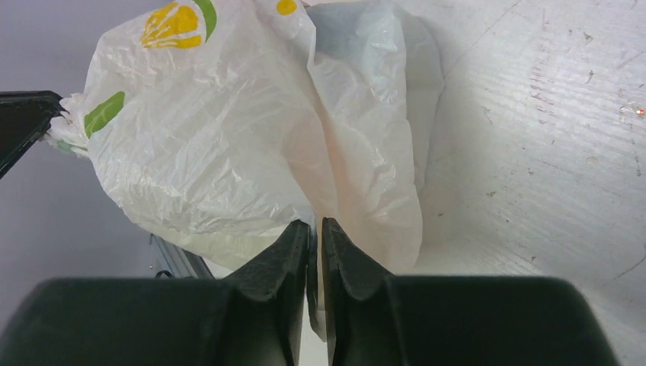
> you're the gripper. is the plastic bag near (238, 126) less than 10 centimetres from your fingertips?
Yes
